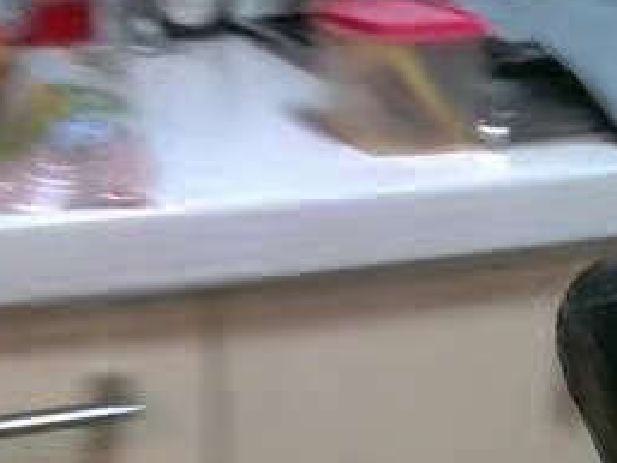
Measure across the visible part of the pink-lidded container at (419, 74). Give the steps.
Physical size ≈ 8.9 cm
Edges: (322, 74), (486, 74)
Size in the image = 486 − 322 = 164 px
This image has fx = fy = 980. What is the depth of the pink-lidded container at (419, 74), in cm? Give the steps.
Depth = focal length × physical size ÷ size in the image = 980 × 8.9 ÷ 164 = 53.2 cm
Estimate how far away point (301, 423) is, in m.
0.51
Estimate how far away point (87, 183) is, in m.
0.44
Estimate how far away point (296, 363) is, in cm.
49.2
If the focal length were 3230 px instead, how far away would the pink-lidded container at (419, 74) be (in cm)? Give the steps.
Depth = focal length × physical size ÷ size in the image = 3230 × 8.9 ÷ 164 = 175.3 cm
